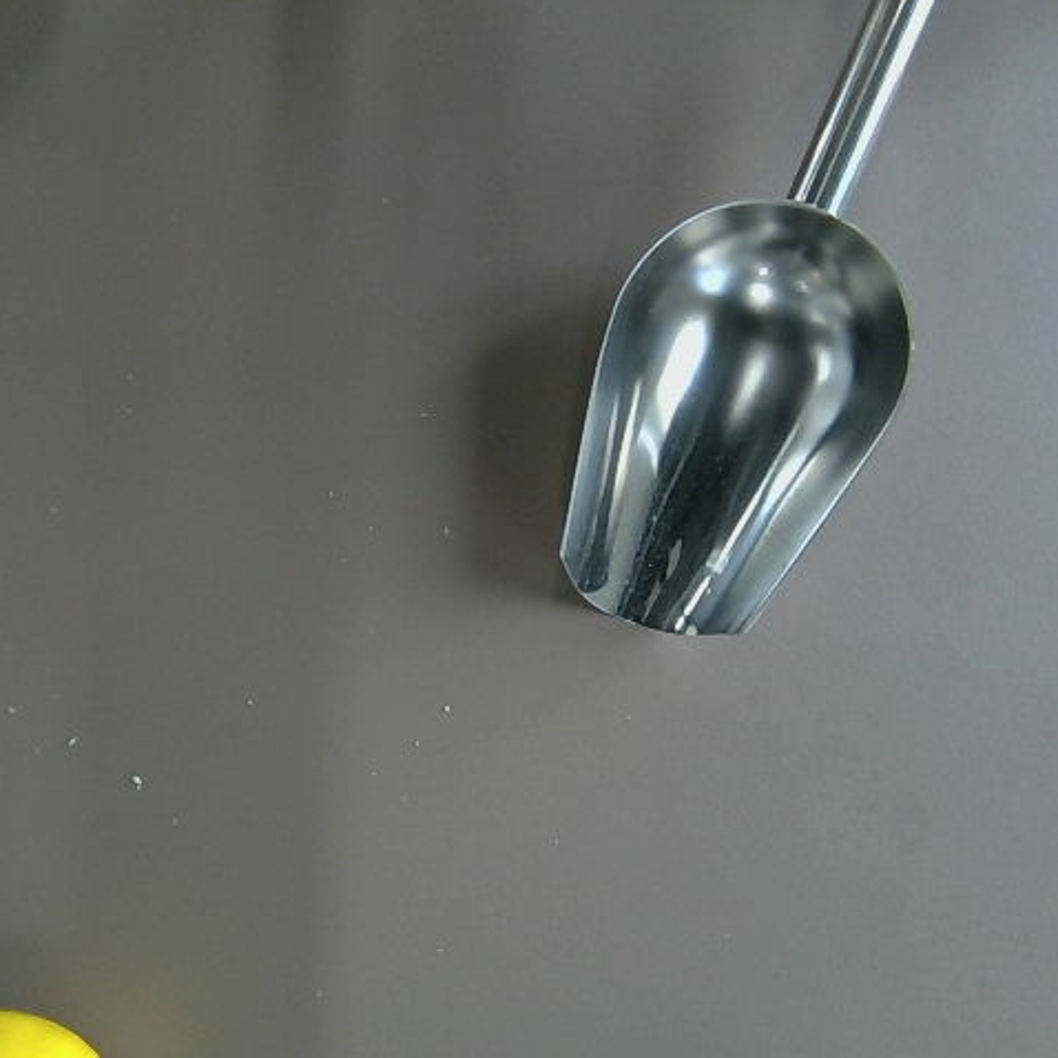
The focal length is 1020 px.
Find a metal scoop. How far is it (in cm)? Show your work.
Pixel: (753, 355)
Opposite edges: (630, 274), (910, 340)
Apparent size = sqrt((910 - 630)^2 + (340 - 274)^2) = 288 px
Real size ≈ 9.1 cm
Depth = focal length * real size / apparent size = 1020 * 9.1 / 288 = 32.2 cm
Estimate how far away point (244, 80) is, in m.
0.365
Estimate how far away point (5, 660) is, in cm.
36.4
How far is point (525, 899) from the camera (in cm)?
36.6
